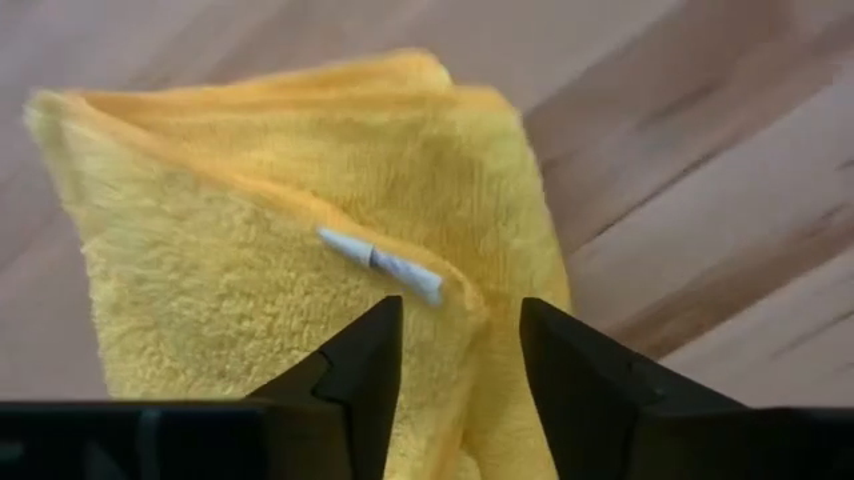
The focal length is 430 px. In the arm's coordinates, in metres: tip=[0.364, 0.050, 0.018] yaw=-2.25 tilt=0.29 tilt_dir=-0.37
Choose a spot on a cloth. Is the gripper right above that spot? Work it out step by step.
Cloth: pixel (371, 152)
Spot straight below the gripper: (469, 308)
Error right in the picture ≈ -0.028 m
Error up in the picture ≈ 0.044 m
Picture right, in the arm's axes = (cos(yaw), sin(yaw)) = (cos(-2.25), sin(-2.25)) = (-0.628, -0.778)
Picture up, in the arm's axes = (-sin(yaw), cos(yaw)) = (0.778, -0.628)
Move = error right * picture right + error up * picture up = -0.028 * (-0.628, -0.778) + 0.044 * (0.778, -0.628) = (0.052, -0.006) m
New position = tip + move = (0.364, 0.050) + (0.052, -0.006) = (0.416, 0.044) m
Distance to move = sqrt(0.052^2 + (-0.006)^2) = 0.052 m
Lined up (within 0.02 m)? 0.052 >= 0.02, so no
